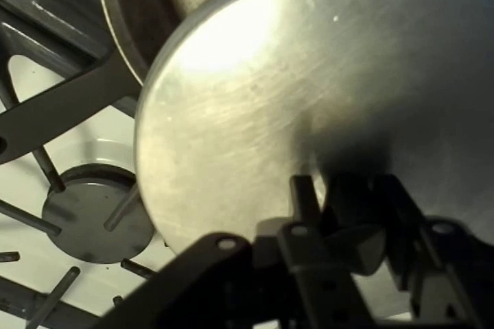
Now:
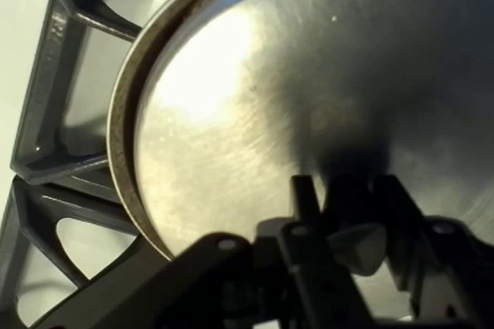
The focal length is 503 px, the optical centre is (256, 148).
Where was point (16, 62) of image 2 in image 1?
out of view
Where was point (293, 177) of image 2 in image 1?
moved
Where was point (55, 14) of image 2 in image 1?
out of view
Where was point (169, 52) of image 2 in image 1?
moved
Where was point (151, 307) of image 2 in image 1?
on the gripper
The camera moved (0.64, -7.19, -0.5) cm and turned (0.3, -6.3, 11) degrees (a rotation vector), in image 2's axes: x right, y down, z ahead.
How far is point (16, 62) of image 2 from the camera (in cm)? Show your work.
In image 1: out of view, so can't triangulate
Depth by eye ≈ 26.9 cm
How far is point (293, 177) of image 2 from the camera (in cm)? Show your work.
In image 1: it moved, so can't triangulate
Depth by eye ≈ 16.3 cm
